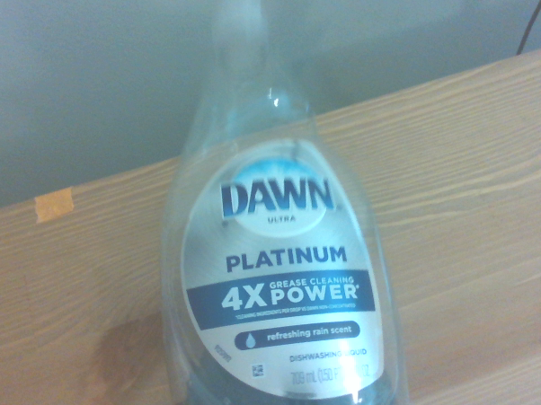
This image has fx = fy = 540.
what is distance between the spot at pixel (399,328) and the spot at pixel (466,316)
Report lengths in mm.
approximately 36 millimeters
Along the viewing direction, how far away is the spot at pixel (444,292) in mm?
approximately 286 millimeters
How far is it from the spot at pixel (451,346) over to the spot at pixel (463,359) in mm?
approximately 8 millimeters
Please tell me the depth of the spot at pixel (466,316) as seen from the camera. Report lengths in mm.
approximately 281 millimeters
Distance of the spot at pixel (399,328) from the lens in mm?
approximately 276 millimeters
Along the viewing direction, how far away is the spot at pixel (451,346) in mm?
approximately 274 millimeters
